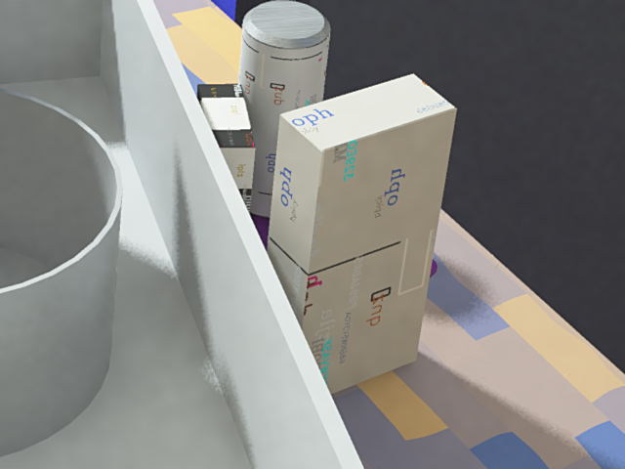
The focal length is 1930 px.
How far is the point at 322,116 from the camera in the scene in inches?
39.55

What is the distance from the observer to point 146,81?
3.921ft

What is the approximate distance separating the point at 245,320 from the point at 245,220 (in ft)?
0.175

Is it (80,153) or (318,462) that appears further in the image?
(80,153)

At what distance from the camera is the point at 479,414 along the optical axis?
3.607 ft

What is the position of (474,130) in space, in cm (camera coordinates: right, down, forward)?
(14.0, -9.0, 167.0)

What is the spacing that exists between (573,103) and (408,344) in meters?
0.485

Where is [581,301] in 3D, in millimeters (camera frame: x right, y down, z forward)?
(224, 56, 1607)

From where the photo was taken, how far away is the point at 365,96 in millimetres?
1024

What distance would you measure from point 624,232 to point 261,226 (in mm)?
420

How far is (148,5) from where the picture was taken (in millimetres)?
1195

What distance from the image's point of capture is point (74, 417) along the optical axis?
1060 millimetres

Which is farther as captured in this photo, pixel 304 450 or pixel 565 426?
pixel 565 426

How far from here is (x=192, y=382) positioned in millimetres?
1094

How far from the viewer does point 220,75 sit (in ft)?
4.466

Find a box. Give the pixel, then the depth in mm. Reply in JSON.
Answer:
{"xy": [360, 223], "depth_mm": 1029}

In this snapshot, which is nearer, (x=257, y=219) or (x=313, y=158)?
(x=313, y=158)

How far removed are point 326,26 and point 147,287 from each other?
0.191 metres
